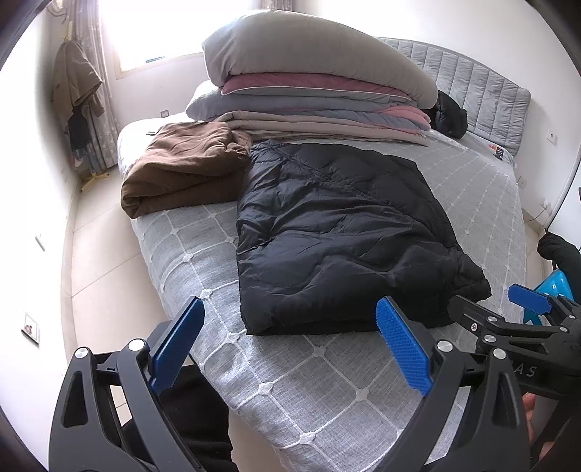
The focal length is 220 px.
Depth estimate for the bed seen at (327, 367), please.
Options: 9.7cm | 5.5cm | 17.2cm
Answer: 17.2cm
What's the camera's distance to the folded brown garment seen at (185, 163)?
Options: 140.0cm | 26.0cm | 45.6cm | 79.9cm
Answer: 26.0cm
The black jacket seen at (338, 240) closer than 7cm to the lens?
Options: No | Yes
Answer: No
